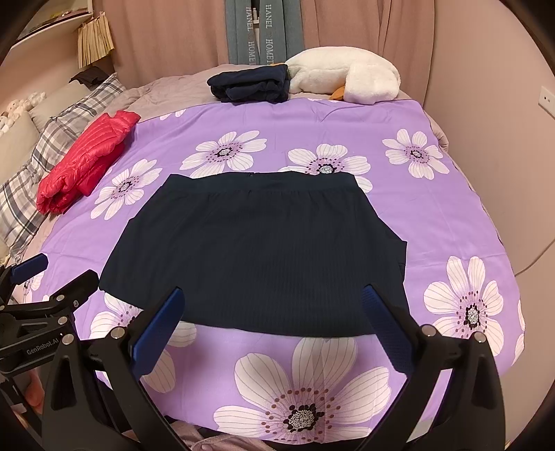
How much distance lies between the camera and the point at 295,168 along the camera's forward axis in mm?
519

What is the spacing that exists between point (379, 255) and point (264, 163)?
37.2 cm

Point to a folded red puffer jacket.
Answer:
[83, 159]

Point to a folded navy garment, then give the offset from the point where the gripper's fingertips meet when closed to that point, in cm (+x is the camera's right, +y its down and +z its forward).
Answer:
[249,85], offset (-8.9, -53.2, 49.9)

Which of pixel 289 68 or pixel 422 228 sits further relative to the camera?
pixel 289 68

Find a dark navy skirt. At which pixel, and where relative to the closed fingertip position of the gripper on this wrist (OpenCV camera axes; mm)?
[256, 257], offset (-30, 12, 210)

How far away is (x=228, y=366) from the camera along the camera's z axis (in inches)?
9.94

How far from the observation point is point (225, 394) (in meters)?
0.224

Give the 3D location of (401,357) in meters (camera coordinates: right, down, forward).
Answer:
(0.053, 0.055, 0.065)

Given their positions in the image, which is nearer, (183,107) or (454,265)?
(454,265)

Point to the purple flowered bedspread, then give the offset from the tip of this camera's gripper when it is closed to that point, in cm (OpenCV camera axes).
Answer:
(277,118), offset (0.8, -41.1, 54.2)

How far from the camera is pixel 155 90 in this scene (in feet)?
3.235

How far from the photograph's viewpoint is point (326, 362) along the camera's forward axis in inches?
9.73

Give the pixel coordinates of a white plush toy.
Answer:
(343, 79)

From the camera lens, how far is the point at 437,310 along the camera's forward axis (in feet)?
0.861

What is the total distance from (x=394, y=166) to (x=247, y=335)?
53.8 centimetres

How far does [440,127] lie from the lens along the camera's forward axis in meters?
0.979

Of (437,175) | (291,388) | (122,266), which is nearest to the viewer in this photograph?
(291,388)

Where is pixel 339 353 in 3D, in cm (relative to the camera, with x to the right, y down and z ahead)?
(9.0, 17.9, 25.3)

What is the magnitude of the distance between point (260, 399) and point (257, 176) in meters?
0.428

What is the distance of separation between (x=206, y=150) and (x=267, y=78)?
0.326 meters

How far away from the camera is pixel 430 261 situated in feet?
1.059
